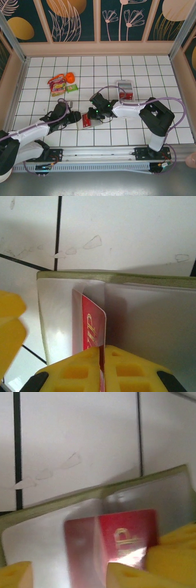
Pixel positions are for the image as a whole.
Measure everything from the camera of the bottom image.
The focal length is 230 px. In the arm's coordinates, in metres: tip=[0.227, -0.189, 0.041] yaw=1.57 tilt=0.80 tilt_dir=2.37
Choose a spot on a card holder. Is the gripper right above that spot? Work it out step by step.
Card holder: pixel (127, 536)
Going straight down, the gripper lands at: (31, 558)
Offset right in the image ≈ 0.049 m
Offset up in the image ≈ 0.011 m
Image right, in the arm's axes = (cos(yaw), sin(yaw)) = (cos(1.57), sin(1.57)) = (0.001, 1.000)
Image up, in the arm's axes = (-sin(yaw), cos(yaw)) = (-1.000, 0.001)
Move = offset right * image right + offset up * image up = 0.049 * (0.001, 1.000) + 0.011 * (-1.000, 0.001) = (-0.011, 0.049) m
New position = tip + move = (0.227, -0.189) + (-0.011, 0.049) = (0.216, -0.140) m
Distance to move = sqrt((-0.011)^2 + 0.049^2) = 0.050 m
Lined up (within 0.02 m)? 0.050 >= 0.02, so no
